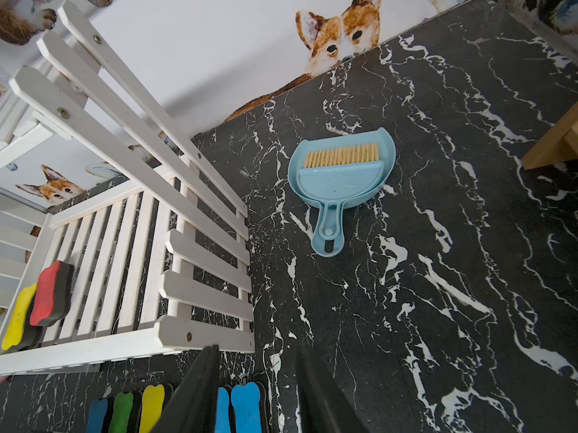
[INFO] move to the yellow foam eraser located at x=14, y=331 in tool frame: 0.298m left, then 0.157m down, then 0.142m forward.
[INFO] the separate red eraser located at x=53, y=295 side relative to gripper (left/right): Left.
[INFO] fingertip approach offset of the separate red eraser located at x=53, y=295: 0.157m.
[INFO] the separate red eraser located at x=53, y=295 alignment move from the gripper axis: 0.247m left, then 0.118m down.
